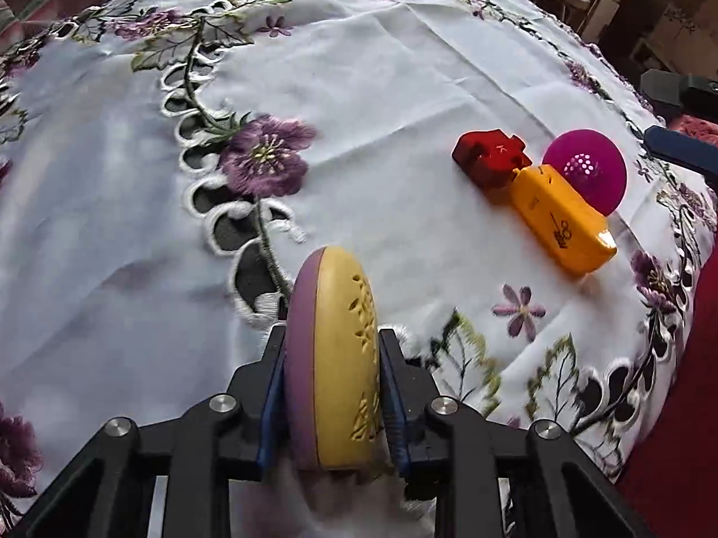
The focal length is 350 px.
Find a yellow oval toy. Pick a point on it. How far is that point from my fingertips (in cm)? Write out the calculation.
Where the fingertips would meet: pixel (330, 337), depth ~ 13.1 cm
Yellow oval toy: pixel (340, 355), depth ~ 8.5 cm
Forward = object depth - fingertip depth = 8.5 - 13.1 = -4.6 cm
Right of the fingertips ~ 0.3 cm
Down from the fingertips ~ -0.7 cm
Straight-line distance = sqrt(forward**2 + right**2 + down**2) = sqrt((-4.6)**2 + 0.3**2 + (-0.7)**2) = 4.7 cm
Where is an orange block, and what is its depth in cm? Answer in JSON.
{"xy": [559, 227], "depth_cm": 15.3}
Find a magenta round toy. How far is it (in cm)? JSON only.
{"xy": [587, 170], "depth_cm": 15.5}
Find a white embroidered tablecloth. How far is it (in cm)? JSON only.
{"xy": [391, 76], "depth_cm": 22.5}
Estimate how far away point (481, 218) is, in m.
0.17
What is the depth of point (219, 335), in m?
0.12
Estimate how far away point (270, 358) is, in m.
0.10
